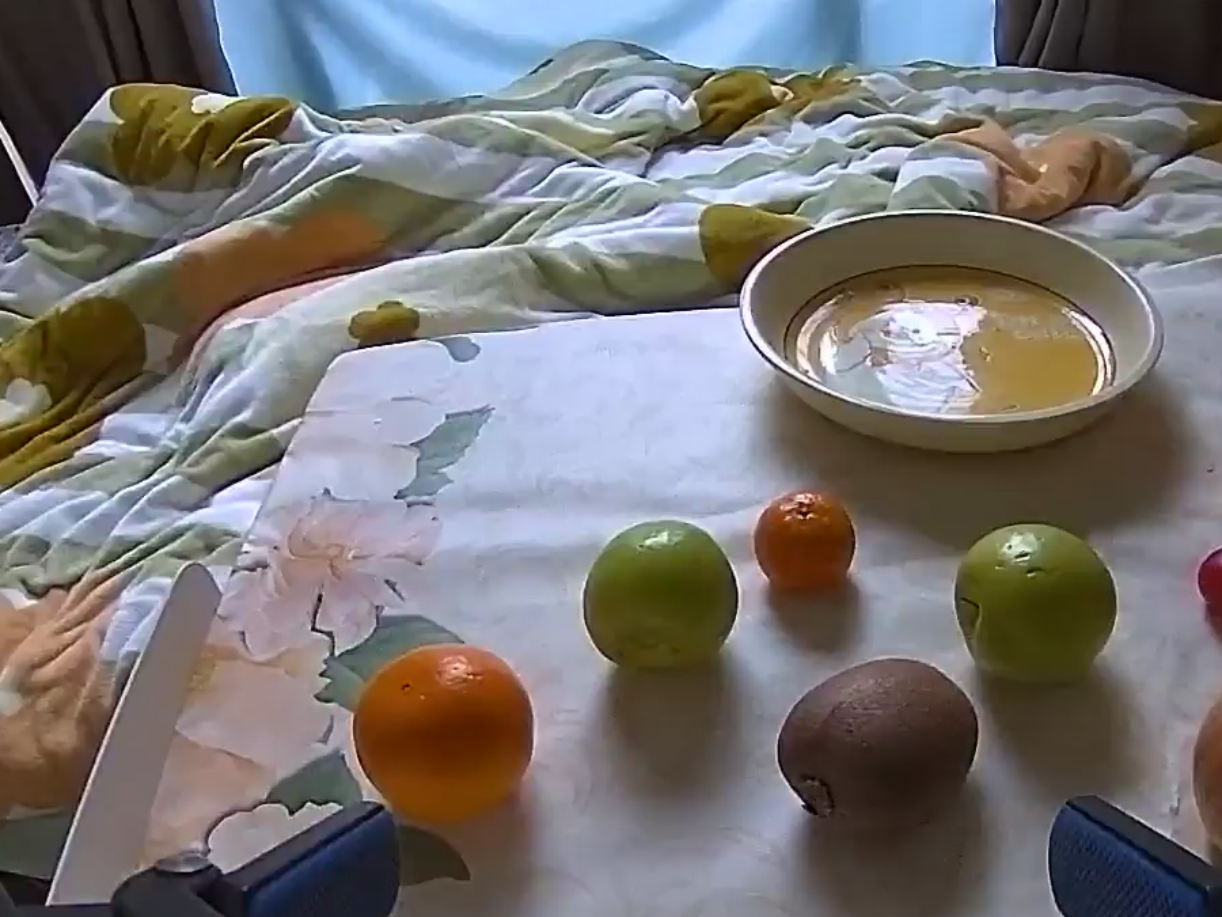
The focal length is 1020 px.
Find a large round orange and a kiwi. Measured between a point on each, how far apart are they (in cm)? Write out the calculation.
Large round orange: pixel (440, 719), depth ≈ 29.1 cm
Kiwi: pixel (885, 736), depth ≈ 28.0 cm
Difference in the image plane ≈ 12.9 cm
Depth difference = 29.1 - 28.0 = 1.1 cm
Total distance = √(difference in the image plane² + depth difference²) = √(12.9² + 1.1²) = 12.9 cm
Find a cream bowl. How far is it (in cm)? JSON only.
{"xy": [818, 258], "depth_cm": 50.8}
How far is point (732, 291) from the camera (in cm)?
88.3
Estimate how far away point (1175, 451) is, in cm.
41.4
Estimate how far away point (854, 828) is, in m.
0.281
